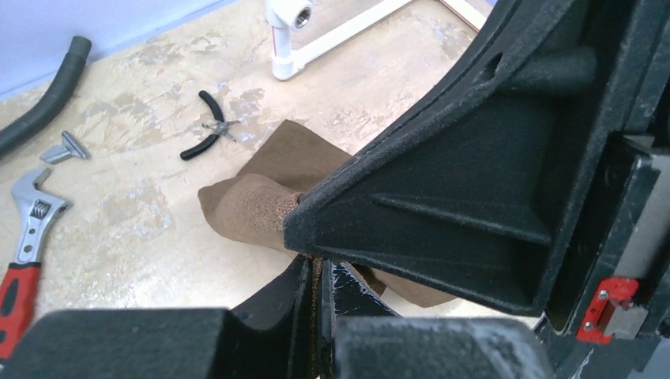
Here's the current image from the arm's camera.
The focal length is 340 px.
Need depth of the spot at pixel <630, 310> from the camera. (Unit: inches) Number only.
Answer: 3.0
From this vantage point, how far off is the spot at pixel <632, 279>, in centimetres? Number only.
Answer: 7.7
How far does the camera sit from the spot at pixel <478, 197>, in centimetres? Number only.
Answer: 9.5
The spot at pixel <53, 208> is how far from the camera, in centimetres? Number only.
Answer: 41.0
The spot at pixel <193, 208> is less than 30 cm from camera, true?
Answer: No.
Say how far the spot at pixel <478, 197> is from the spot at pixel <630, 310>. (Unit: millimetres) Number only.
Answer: 42
